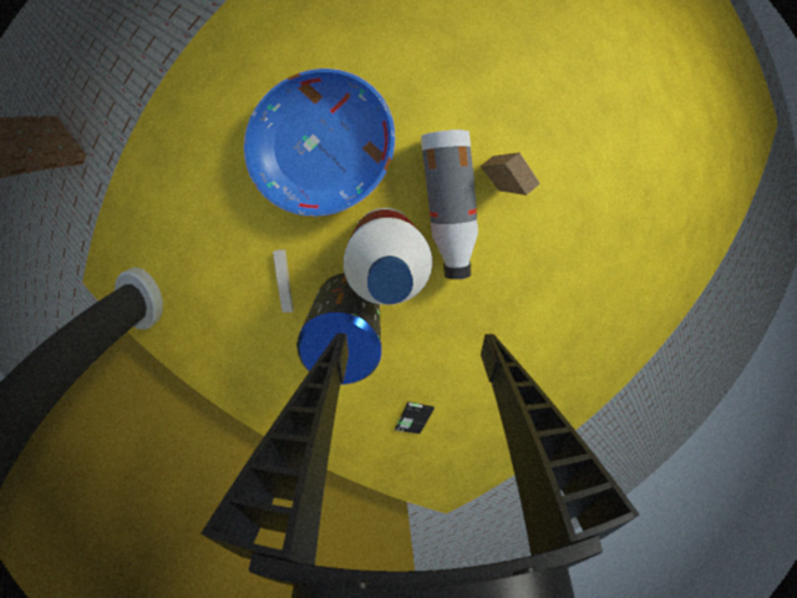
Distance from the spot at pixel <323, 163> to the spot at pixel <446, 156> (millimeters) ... 126 mm
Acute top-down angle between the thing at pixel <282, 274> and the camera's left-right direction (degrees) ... 90°
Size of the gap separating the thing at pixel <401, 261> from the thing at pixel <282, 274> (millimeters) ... 78 mm
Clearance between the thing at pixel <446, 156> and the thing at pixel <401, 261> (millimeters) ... 14 mm
